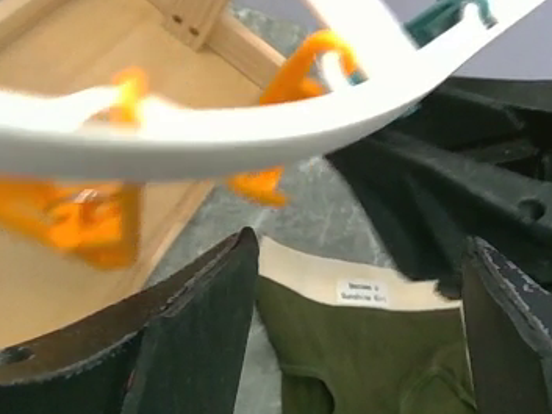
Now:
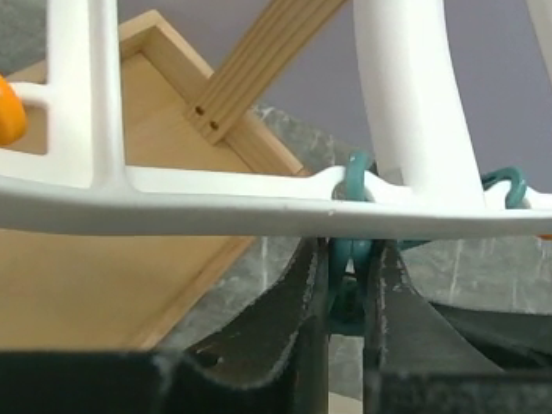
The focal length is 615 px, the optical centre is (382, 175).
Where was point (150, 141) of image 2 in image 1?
[136, 57]
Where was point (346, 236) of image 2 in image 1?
moved
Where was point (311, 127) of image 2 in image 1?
[289, 23]
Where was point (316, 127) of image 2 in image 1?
[293, 22]
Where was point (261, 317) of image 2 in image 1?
on the gripper
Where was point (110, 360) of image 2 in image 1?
on the gripper
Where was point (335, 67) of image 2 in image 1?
out of view
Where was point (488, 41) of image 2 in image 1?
out of view
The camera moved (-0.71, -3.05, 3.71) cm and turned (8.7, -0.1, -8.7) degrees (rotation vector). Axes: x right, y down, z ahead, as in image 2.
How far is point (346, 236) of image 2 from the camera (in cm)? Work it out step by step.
In image 1: it moved, so can't triangulate
Depth ≈ 12.8 cm
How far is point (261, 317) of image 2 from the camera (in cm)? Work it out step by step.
In image 1: it moves with the camera, so can't triangulate
Depth ≈ 9.2 cm
